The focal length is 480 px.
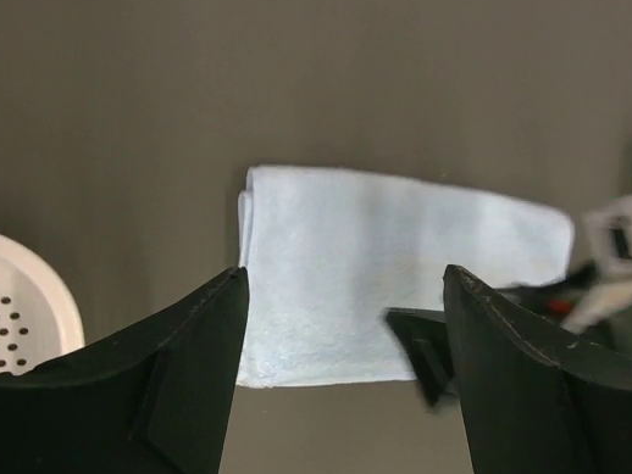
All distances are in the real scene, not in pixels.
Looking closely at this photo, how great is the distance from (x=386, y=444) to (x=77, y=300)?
0.952ft

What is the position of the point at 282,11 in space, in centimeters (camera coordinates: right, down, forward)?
(-2.9, -19.6, 40.6)

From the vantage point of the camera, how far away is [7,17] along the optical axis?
0.341 metres

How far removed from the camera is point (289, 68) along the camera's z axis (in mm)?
408

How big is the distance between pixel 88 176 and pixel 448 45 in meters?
0.350

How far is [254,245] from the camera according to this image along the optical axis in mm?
396

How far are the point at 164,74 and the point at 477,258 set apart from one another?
33.1 cm

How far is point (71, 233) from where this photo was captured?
13.99 inches

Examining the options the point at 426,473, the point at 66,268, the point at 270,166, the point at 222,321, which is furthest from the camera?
the point at 426,473

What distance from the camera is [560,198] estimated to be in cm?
51.0

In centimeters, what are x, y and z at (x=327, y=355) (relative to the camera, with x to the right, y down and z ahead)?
(1.0, 10.2, 41.5)

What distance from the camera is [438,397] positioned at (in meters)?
0.295

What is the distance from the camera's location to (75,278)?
35.7 centimetres

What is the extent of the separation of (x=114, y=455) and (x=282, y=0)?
0.411 m

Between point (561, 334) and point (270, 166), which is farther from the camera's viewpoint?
point (270, 166)

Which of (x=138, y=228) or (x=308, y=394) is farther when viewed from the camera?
(x=308, y=394)

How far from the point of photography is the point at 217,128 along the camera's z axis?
0.389 meters

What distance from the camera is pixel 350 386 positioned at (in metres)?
0.428

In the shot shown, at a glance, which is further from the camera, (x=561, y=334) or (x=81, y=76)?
(x=81, y=76)

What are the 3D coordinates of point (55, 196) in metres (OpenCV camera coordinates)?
(-0.188, -0.029, 0.352)

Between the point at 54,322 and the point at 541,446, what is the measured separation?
275 mm

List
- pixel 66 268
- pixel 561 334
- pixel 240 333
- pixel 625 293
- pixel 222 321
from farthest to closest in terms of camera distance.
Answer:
pixel 66 268 → pixel 625 293 → pixel 240 333 → pixel 222 321 → pixel 561 334
